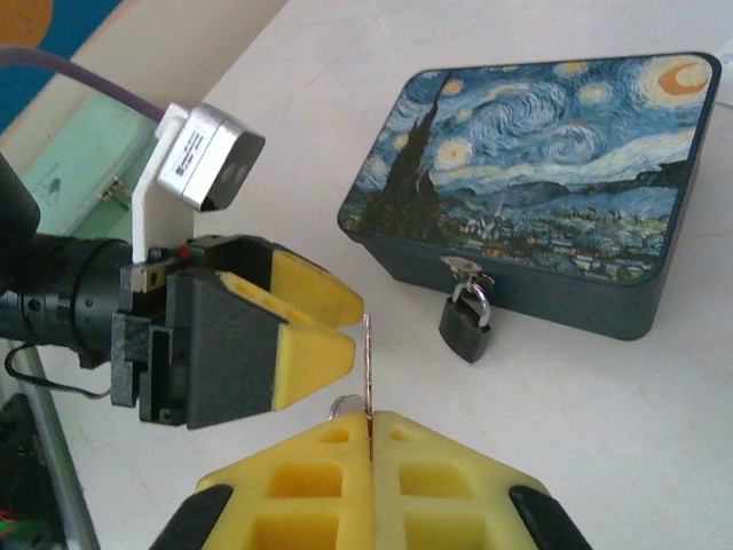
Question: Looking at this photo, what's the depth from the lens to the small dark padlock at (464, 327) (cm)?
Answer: 25.5 cm

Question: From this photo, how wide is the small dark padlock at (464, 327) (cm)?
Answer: 2.9 cm

